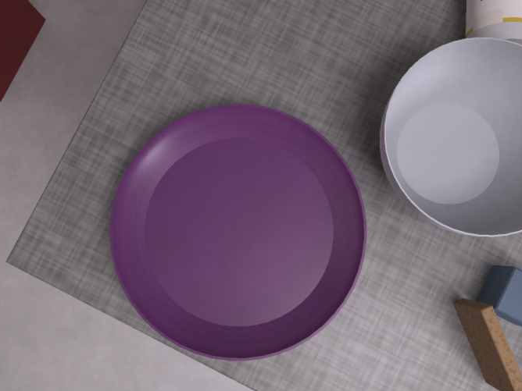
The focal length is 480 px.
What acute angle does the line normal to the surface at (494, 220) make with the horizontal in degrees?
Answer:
25°.
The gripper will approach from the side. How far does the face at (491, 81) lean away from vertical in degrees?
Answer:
28°.
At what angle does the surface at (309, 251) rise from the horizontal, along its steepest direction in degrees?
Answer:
0°.
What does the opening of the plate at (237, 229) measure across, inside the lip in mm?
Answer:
228 mm.
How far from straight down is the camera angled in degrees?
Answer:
6°.
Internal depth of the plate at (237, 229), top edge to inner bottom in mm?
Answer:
22 mm.
